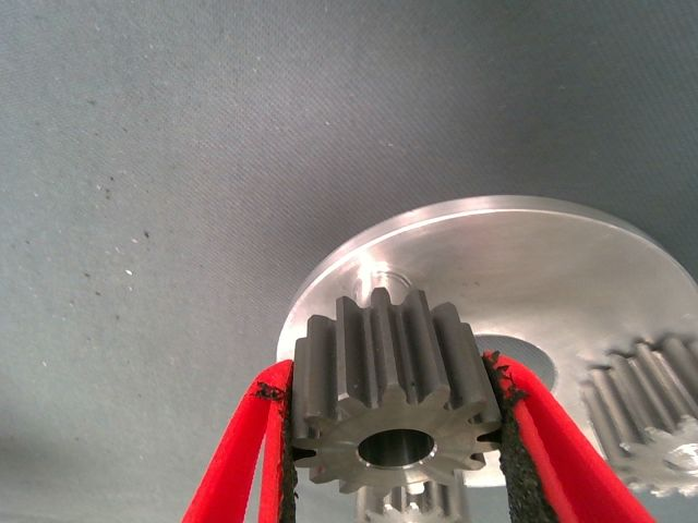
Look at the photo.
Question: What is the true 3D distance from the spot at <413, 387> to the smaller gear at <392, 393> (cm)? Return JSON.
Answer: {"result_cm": 0.6}

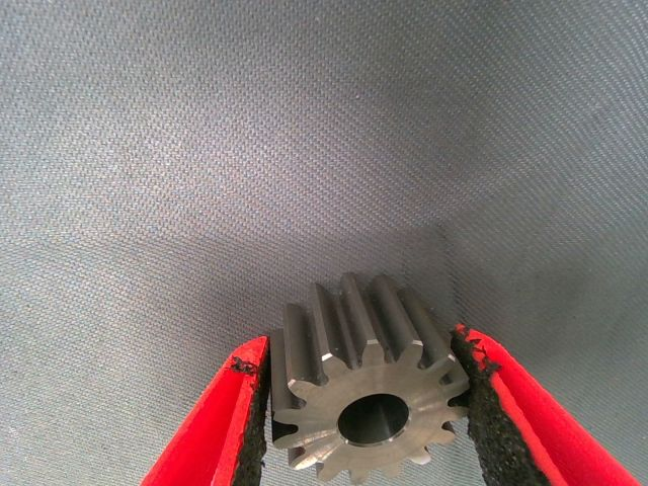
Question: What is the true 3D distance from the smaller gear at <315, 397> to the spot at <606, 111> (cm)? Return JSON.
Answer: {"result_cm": 9.2}

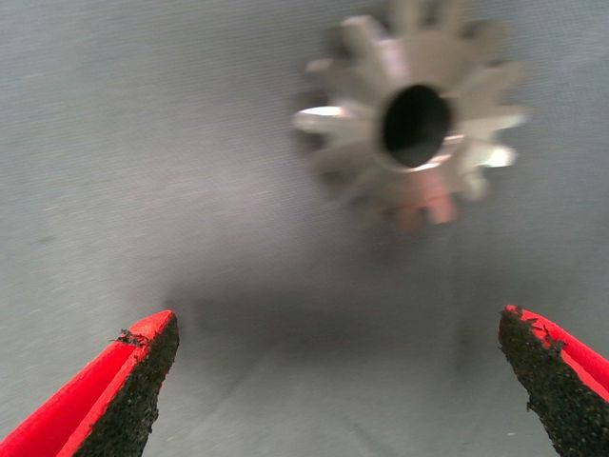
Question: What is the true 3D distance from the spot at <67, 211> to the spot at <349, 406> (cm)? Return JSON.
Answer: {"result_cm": 11.4}

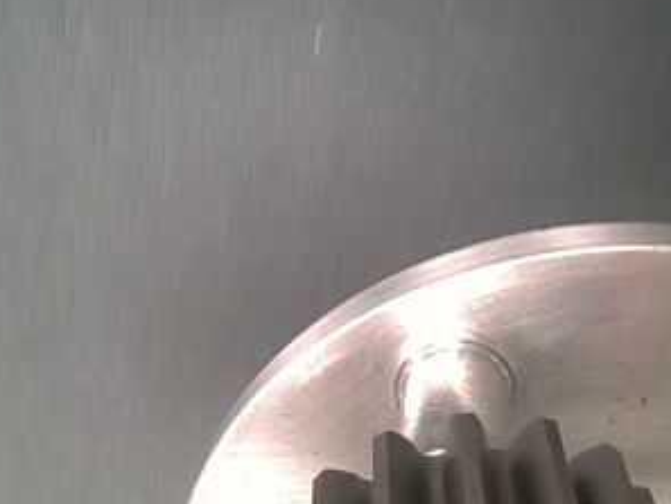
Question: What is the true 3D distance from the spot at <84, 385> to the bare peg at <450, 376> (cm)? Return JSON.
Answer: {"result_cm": 5.8}

